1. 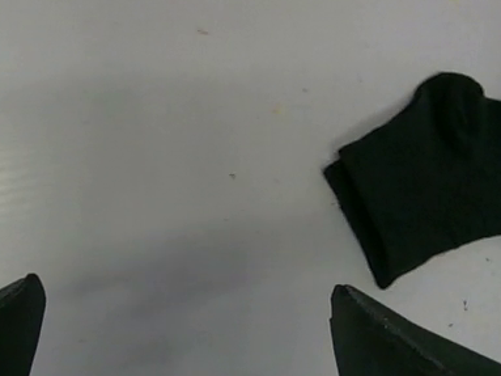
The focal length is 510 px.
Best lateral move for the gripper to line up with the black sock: right.
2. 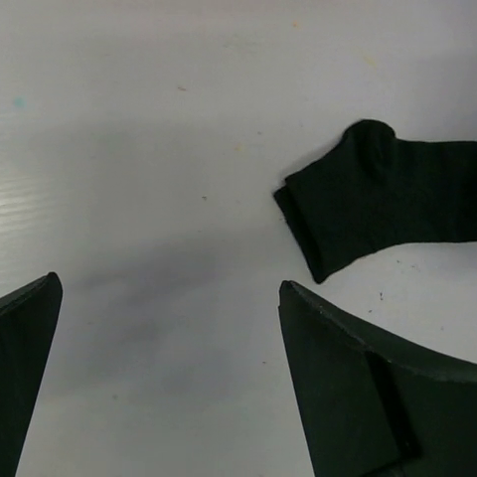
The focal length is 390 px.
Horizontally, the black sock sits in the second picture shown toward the right.
